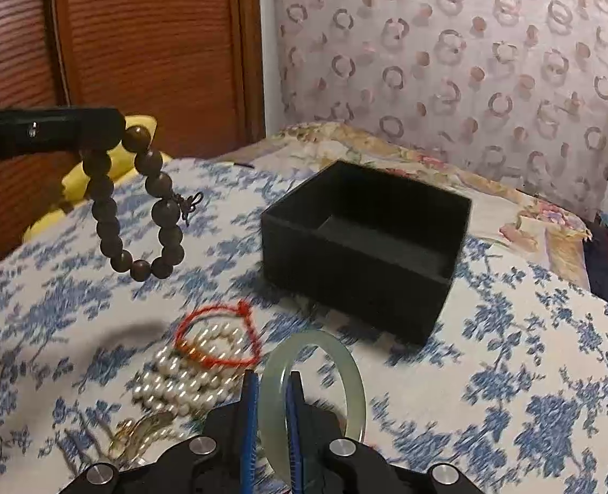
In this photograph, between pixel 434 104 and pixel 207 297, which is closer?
pixel 207 297

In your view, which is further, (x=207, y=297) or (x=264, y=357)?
(x=207, y=297)

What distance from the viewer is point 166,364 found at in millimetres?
173

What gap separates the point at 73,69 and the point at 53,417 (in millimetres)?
862

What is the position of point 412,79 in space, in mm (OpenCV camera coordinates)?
(659, -1019, 1746)

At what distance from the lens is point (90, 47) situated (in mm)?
634

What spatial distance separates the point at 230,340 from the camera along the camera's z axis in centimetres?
20.3

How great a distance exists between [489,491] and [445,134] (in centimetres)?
203.9

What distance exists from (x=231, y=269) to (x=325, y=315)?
0.09 metres

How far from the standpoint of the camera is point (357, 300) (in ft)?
0.70

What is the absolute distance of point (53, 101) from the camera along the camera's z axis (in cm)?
63.3

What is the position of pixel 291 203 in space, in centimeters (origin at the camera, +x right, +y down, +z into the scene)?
(-0.9, -3.3, 25.1)

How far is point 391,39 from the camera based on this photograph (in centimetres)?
166.4

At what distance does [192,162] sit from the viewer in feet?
1.52

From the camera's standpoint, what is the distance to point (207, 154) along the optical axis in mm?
1215

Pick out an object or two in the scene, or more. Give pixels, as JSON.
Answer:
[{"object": "wooden bead bracelet", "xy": [137, 210]}, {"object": "jade bangle", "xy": [317, 395]}]

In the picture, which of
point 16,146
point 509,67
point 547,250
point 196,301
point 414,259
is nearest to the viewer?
point 16,146

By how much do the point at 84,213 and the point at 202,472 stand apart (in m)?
0.40
